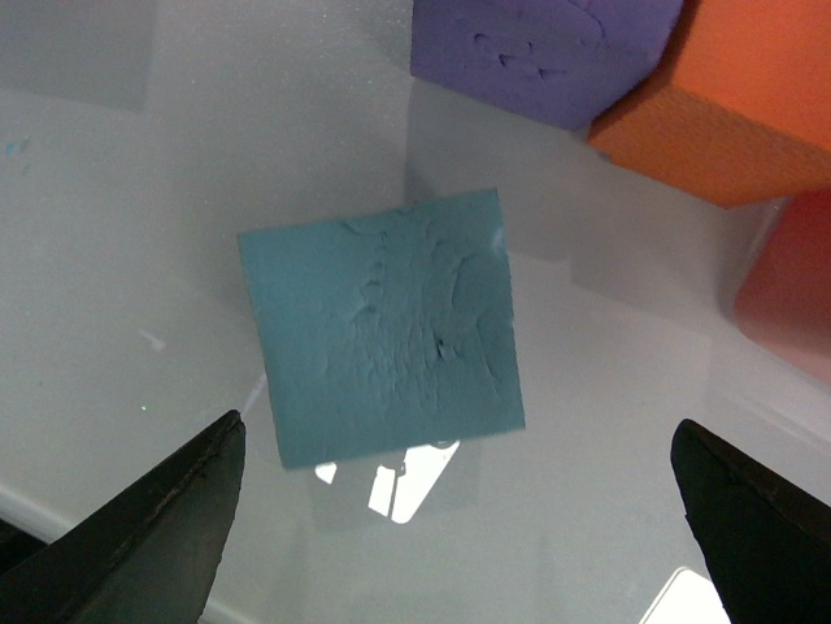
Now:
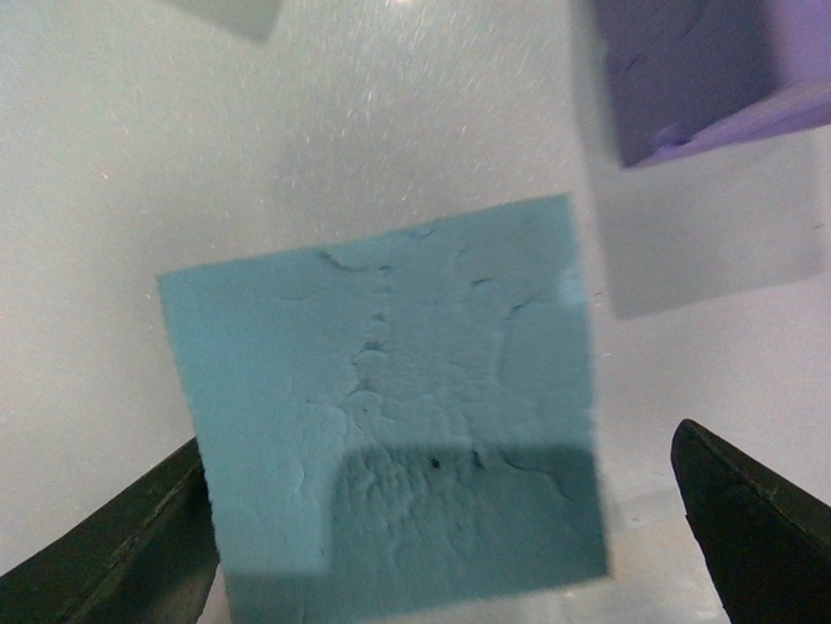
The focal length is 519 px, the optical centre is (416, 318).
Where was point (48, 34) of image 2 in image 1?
out of view
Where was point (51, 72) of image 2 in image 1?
out of view
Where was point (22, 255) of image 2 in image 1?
out of view
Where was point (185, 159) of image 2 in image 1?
out of view
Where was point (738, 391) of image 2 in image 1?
out of view
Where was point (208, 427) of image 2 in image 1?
moved
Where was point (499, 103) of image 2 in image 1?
out of view
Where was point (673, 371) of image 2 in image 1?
out of view
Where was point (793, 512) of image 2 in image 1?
on the gripper
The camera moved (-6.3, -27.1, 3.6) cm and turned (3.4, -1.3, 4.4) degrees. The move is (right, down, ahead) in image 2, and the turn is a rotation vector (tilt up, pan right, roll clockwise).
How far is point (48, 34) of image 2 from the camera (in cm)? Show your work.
Same point in image 1: out of view, so can't triangulate
Depth ≈ 13.3 cm
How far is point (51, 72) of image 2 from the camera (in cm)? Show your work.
Same point in image 1: out of view, so can't triangulate
Depth ≈ 13.4 cm
